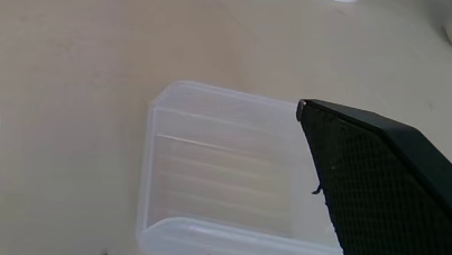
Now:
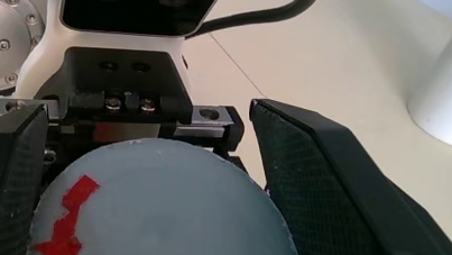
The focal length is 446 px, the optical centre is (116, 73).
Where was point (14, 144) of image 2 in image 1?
on the gripper
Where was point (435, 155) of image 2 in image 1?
[320, 7]
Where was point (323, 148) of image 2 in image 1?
on the gripper
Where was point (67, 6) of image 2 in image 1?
out of view
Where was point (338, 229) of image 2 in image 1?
on the gripper
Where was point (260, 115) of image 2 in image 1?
on the gripper
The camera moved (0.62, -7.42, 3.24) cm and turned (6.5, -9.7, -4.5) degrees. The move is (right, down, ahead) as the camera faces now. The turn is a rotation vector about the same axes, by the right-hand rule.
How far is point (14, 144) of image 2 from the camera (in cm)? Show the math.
In image 1: it moves with the camera, so can't triangulate
Depth ≈ 7.6 cm
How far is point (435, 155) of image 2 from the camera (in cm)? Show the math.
In image 1: (320, 7)
Lens distortion: too large to triangulate
Depth ≈ 40.4 cm
